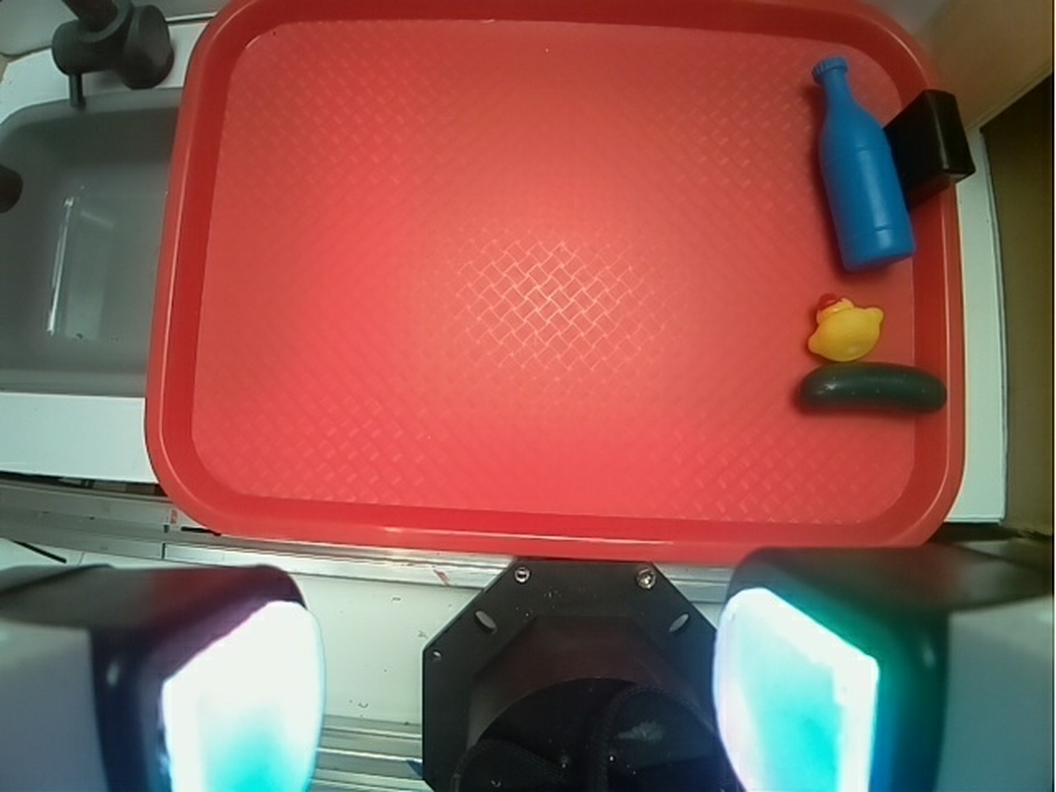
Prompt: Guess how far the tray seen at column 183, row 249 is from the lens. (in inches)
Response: 11.0 in

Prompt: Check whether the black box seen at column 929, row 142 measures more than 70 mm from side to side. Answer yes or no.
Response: no

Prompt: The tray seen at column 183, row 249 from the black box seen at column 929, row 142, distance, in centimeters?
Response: 37.6 cm

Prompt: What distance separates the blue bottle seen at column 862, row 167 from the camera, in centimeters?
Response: 25.4 cm

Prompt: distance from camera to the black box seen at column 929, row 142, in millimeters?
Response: 237 mm

